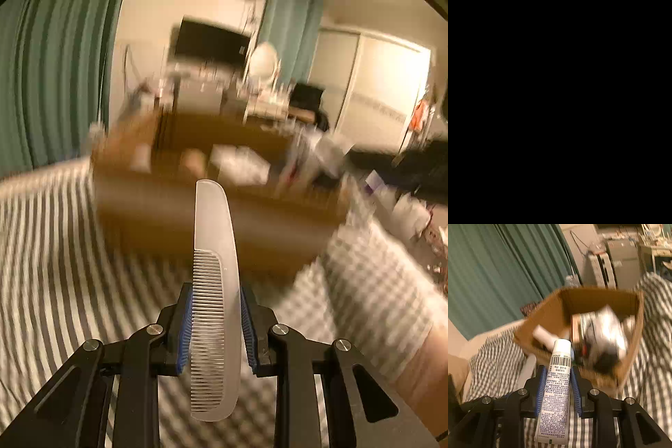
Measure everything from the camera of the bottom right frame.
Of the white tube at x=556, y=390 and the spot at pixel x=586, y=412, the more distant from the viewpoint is the white tube at x=556, y=390.
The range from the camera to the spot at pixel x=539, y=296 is 2.24 m.
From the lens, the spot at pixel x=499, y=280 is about 1.36 m away.
